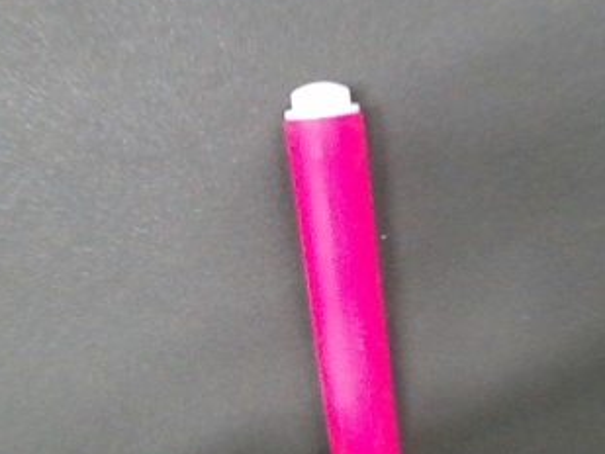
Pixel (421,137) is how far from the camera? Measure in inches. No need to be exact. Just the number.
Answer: 6
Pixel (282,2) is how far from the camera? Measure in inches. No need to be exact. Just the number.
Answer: 6
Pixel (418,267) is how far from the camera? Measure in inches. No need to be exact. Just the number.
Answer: 7
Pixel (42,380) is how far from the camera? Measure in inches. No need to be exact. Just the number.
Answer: 7
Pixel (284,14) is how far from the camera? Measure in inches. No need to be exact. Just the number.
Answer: 6
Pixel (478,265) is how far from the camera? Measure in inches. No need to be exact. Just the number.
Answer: 7
